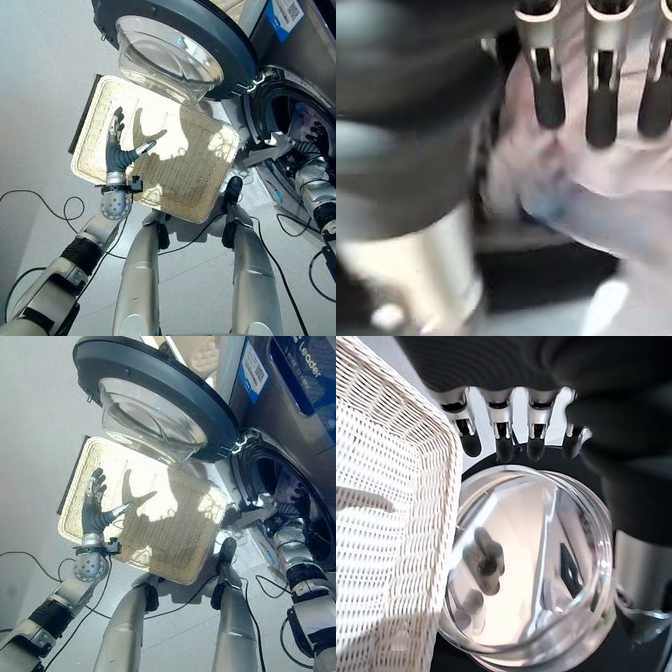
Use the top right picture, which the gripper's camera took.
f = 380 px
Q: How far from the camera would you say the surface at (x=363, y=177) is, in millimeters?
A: Its depth is about 105 millimeters.
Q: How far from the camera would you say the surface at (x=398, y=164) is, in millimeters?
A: Its depth is about 104 millimeters.
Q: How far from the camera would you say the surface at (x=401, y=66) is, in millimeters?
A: Its depth is about 77 millimeters.
